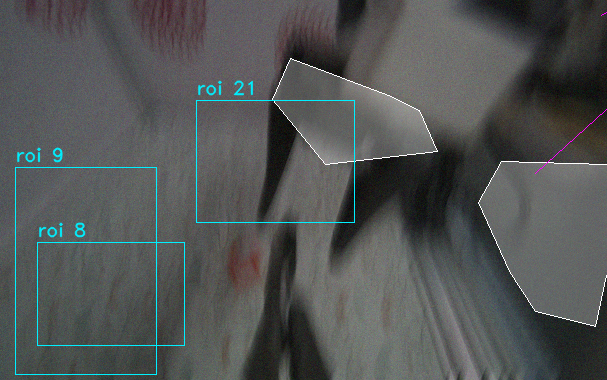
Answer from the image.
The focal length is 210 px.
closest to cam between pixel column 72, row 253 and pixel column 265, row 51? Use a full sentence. Of pixel column 72, row 253 and pixel column 265, row 51, the one in front from the camera's view is pixel column 72, row 253.
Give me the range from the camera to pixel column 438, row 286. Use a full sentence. Pixel column 438, row 286 has a depth from the camera of 0.325 metres.
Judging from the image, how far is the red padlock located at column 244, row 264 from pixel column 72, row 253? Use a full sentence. From the red padlock located at column 244, row 264 to pixel column 72, row 253 it is 0.321 metres.
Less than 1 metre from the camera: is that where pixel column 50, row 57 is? yes
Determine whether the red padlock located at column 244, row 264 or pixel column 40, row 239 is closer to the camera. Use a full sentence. The red padlock located at column 244, row 264 and pixel column 40, row 239 differ in depth, and the closer of them is the red padlock located at column 244, row 264.
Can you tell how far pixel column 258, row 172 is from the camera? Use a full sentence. The camera sees pixel column 258, row 172 at a depth of 0.512 metres.
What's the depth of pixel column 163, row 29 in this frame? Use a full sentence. From where the picture was taken, pixel column 163, row 29 is about 0.583 metres away.
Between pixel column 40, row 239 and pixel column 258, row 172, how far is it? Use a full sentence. In the real scene, pixel column 258, row 172 and pixel column 40, row 239 are separated by 0.435 metres, point to point.
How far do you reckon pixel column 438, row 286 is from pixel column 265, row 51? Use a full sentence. Pixel column 265, row 51 lies at a distance from pixel column 438, row 286 of about 0.634 metres.
